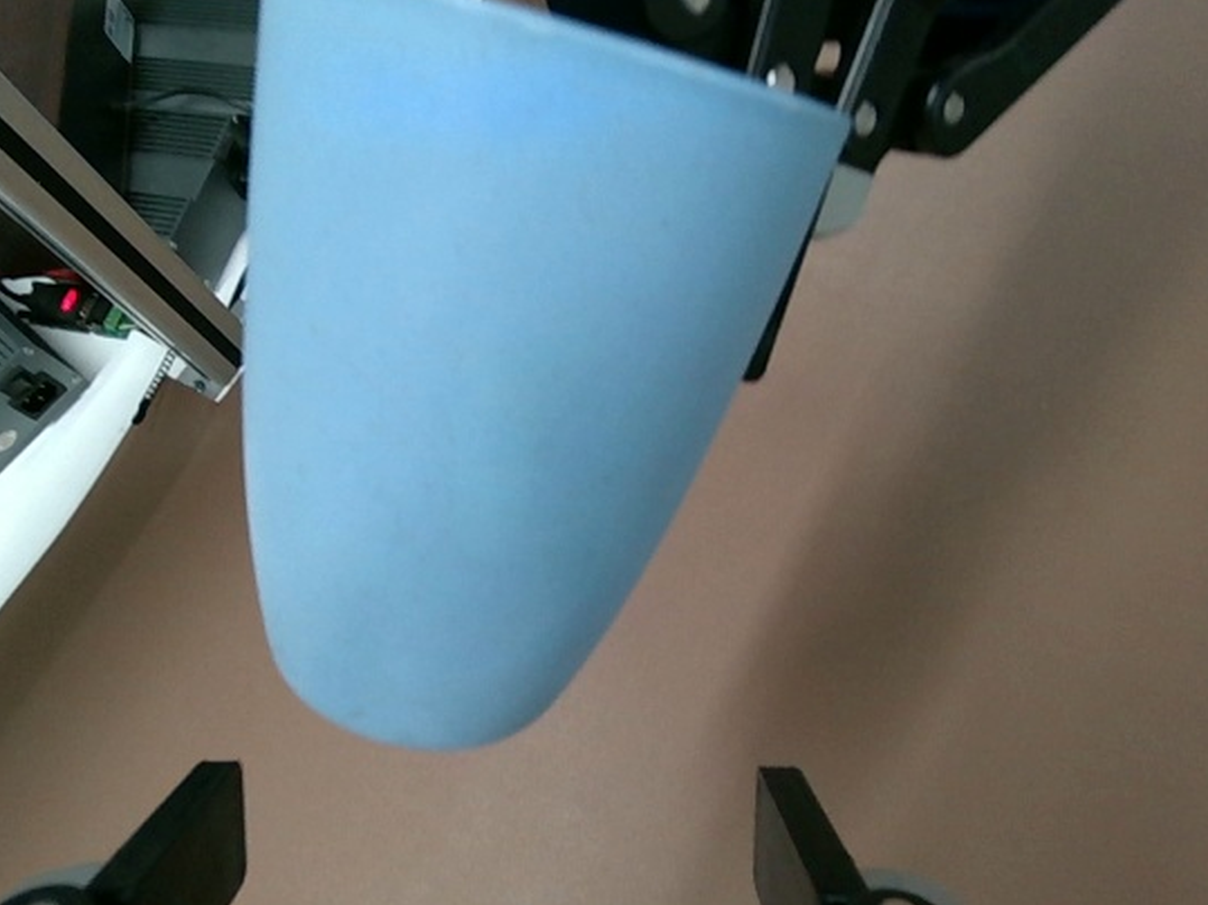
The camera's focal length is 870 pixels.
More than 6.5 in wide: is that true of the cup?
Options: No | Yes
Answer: No
